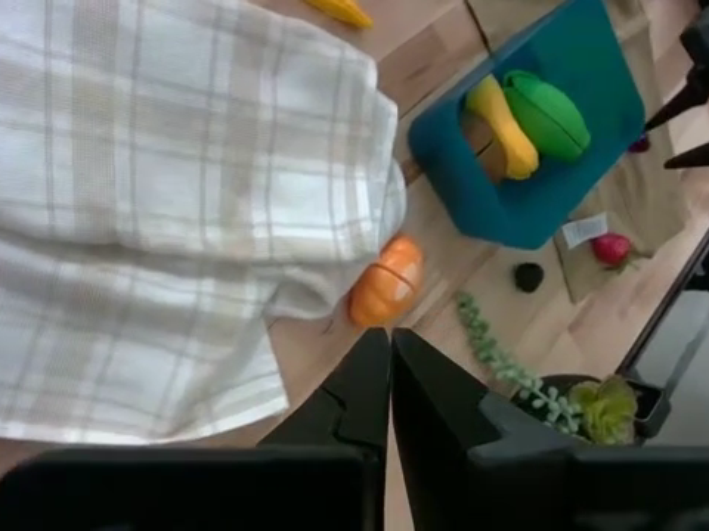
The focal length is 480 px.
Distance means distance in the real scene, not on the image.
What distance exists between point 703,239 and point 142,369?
2.159 feet

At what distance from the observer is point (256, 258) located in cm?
28.0

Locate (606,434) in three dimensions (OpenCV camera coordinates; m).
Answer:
(0.198, 0.133, 0.373)

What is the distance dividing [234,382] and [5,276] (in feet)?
0.446

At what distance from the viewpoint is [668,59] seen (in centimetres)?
54.8

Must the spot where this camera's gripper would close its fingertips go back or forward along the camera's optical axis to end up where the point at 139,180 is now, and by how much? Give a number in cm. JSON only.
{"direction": "forward", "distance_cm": 14.4}

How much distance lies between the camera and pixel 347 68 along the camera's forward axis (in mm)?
297

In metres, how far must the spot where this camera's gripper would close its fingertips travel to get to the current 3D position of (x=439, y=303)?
0.285

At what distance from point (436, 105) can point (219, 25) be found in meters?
0.163

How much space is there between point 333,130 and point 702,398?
9.015 ft

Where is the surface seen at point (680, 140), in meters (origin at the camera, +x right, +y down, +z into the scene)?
(0.387, -0.148, 0.566)

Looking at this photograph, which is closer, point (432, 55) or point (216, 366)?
point (216, 366)

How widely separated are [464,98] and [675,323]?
90.59 inches

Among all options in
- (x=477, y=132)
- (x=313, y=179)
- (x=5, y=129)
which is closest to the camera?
(x=5, y=129)

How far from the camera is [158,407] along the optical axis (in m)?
0.277

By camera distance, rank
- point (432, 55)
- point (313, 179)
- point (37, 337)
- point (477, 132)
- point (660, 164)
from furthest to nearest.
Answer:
1. point (660, 164)
2. point (432, 55)
3. point (477, 132)
4. point (313, 179)
5. point (37, 337)

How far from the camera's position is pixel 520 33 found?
1.363 feet

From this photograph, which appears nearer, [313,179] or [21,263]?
[21,263]

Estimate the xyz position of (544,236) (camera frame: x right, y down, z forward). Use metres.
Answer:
(0.137, -0.021, 0.346)

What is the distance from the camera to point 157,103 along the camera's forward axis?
0.834ft

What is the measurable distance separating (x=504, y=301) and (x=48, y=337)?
1.125ft

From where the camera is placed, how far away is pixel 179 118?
0.860 feet

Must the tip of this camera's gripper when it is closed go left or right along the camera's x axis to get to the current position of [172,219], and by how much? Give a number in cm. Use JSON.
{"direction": "left", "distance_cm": 11.1}

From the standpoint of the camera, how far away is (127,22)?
238 millimetres

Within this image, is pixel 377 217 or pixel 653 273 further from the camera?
pixel 653 273

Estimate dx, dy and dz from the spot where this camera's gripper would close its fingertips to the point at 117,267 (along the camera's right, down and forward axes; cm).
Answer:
(-13.6, -1.9, 14.5)

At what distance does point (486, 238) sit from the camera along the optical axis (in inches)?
14.62
